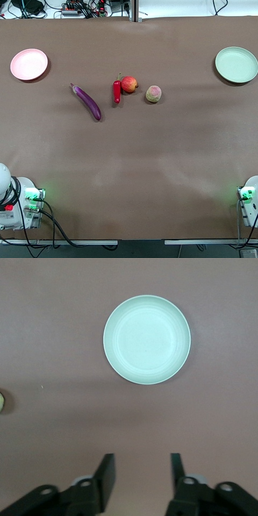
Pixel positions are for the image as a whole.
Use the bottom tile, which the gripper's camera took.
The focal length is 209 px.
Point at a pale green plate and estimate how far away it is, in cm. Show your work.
Position in the image: (146, 339)
Endpoints: (146, 295), (146, 384)
Apparent span = 384 - 295 = 89 px
Physical span ≈ 22.5 cm
Distance = focal length × physical span / apparent span = 209 × 22.5 / 89 = 52.8 cm
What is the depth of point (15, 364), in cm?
57.5
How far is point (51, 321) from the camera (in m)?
0.554
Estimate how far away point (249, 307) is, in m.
0.531
